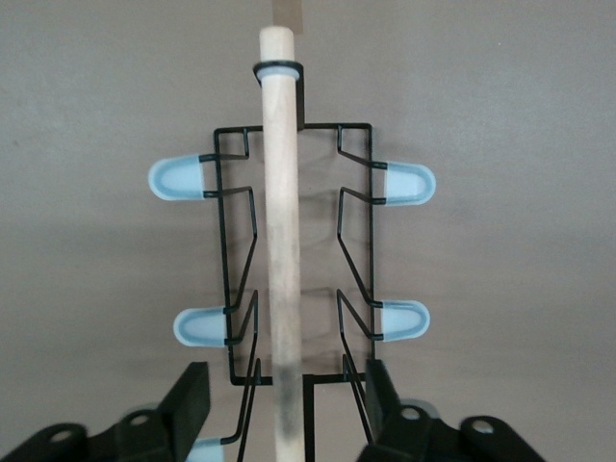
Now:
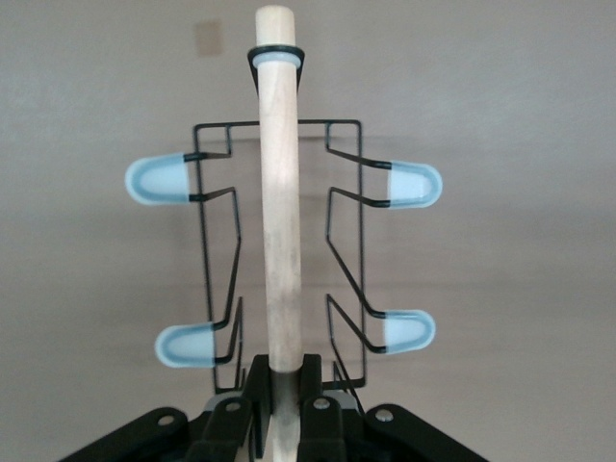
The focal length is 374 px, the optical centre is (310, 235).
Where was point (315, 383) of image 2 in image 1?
on the gripper
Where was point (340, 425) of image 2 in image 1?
on the gripper
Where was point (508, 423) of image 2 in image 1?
out of view
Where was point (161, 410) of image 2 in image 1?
on the gripper
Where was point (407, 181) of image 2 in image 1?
moved
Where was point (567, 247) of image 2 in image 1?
out of view
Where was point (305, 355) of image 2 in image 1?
on the gripper
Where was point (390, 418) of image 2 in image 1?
on the gripper
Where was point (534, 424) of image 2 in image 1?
out of view
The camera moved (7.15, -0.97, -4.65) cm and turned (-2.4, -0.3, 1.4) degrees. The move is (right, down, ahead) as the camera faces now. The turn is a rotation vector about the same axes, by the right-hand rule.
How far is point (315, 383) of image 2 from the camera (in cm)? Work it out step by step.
Same point in image 1: it moves with the camera, so can't triangulate
Depth by eye ≈ 13.6 cm
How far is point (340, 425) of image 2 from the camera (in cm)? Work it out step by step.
Same point in image 1: it moves with the camera, so can't triangulate
Depth by eye ≈ 10.6 cm
